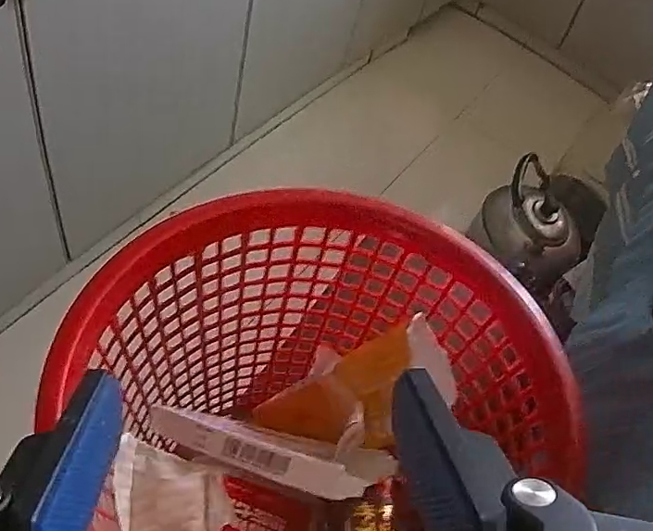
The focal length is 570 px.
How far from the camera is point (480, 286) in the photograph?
25.2 centimetres

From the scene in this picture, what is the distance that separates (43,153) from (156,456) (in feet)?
1.775

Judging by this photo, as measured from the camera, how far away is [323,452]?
25.1 cm

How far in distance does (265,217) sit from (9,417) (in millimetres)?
722

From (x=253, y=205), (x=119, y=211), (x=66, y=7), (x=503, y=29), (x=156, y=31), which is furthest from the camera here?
(x=503, y=29)

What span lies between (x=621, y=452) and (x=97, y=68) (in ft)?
2.188

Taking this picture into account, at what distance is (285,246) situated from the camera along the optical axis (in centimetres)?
26.2

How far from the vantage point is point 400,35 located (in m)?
1.460

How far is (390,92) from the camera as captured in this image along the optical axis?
1.372 meters

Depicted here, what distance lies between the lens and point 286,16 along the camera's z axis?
3.037 feet

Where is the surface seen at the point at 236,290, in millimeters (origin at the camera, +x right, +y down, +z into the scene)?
(-43, 12, 268)

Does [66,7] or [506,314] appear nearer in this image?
[506,314]

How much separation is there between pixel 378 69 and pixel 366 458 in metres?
1.326

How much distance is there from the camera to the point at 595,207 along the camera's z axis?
41.04 inches

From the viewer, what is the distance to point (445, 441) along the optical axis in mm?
94

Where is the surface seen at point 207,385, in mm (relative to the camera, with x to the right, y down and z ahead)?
(-64, 66, 299)

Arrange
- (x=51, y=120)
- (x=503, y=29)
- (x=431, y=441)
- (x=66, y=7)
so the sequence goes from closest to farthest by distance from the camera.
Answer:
(x=431, y=441) → (x=66, y=7) → (x=51, y=120) → (x=503, y=29)

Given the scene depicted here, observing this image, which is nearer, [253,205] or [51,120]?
[253,205]

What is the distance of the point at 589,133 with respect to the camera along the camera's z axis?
1.081 meters

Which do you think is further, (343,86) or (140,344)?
(343,86)

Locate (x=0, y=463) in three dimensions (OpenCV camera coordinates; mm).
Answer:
(-474, 305, 709)

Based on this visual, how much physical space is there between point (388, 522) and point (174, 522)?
0.312ft

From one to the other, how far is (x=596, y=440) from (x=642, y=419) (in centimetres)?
3.0
